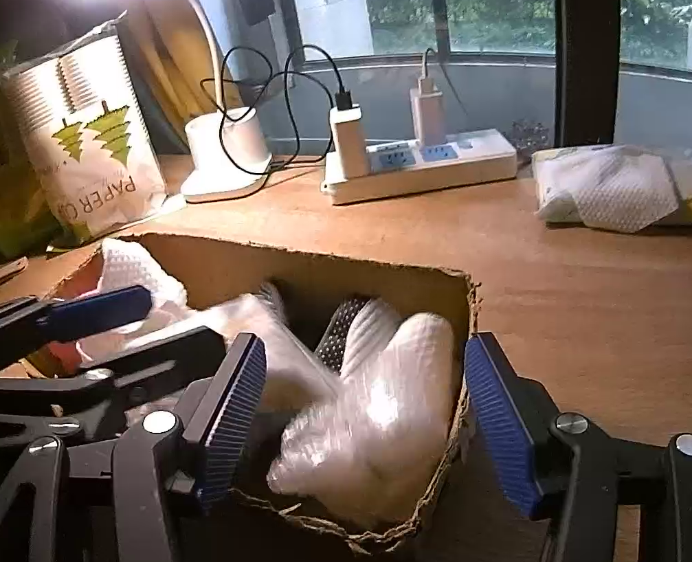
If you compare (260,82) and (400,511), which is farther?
(260,82)

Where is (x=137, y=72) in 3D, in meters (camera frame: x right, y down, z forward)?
(-0.276, -0.261, 0.453)

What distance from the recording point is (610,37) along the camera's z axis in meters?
0.332

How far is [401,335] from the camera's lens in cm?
20.0

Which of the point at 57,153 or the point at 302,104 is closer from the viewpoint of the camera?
the point at 57,153

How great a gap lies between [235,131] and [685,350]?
46.3 cm

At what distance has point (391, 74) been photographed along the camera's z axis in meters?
0.500

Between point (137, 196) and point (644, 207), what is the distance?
495mm

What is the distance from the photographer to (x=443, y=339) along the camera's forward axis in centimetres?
19.8

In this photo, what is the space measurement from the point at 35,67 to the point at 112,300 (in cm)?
32.8

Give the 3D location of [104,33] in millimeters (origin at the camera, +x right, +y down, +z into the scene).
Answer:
(-254, -243, 326)

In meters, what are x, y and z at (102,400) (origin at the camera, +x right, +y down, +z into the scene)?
(-0.069, 0.036, 0.103)

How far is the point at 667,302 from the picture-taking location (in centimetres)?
22.6

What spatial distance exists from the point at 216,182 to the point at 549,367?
15.18 inches

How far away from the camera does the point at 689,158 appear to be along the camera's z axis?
288mm

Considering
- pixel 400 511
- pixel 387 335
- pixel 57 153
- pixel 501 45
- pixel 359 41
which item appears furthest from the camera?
pixel 359 41

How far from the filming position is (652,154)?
11.41 inches

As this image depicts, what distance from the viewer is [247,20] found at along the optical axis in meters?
0.468

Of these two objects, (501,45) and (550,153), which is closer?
(550,153)

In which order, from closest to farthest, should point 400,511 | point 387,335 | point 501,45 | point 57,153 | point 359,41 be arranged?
point 400,511 < point 387,335 < point 57,153 < point 501,45 < point 359,41

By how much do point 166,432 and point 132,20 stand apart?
522mm

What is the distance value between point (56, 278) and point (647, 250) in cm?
55.5

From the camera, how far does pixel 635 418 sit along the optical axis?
0.178 metres
